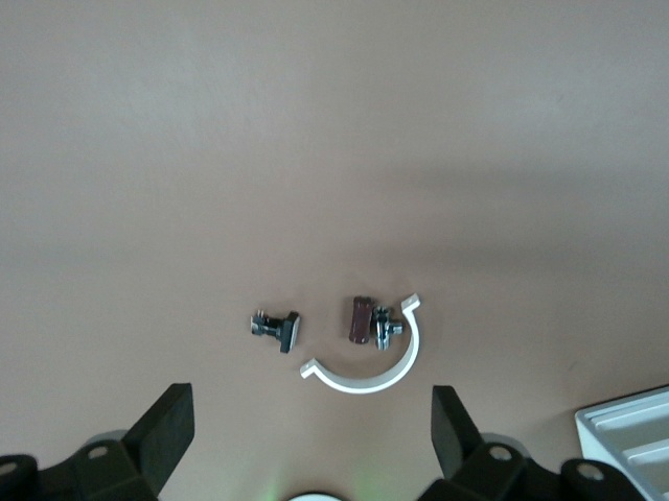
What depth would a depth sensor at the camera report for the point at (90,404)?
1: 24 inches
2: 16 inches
1
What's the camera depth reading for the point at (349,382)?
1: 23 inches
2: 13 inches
1
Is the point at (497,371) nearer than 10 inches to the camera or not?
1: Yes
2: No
2
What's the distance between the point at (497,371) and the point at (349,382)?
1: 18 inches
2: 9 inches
2
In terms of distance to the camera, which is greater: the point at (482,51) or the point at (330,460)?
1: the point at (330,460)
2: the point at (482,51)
1
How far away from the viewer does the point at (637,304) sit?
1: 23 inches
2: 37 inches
1
